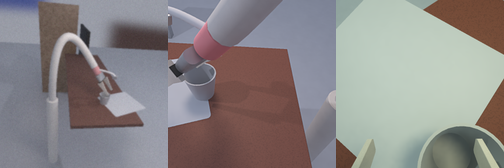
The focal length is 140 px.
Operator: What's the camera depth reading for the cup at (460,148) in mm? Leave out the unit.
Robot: 193
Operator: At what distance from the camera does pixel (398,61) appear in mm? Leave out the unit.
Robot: 237
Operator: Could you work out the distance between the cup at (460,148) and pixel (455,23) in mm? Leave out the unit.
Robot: 208
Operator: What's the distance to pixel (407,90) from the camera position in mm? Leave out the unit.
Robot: 224
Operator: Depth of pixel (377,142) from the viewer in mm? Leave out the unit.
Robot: 206
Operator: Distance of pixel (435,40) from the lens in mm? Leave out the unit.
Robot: 243
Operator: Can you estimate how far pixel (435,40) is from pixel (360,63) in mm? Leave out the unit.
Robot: 140
